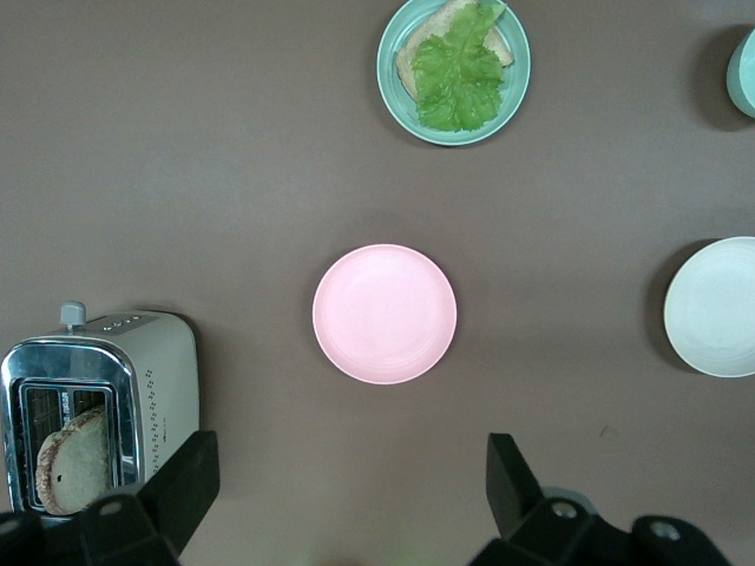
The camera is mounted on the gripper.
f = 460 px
Input: How broad is the pink plate at 386,313?
A. 64.1 centimeters
B. 20.2 centimeters
C. 114.4 centimeters
D. 36.0 centimeters
Output: B
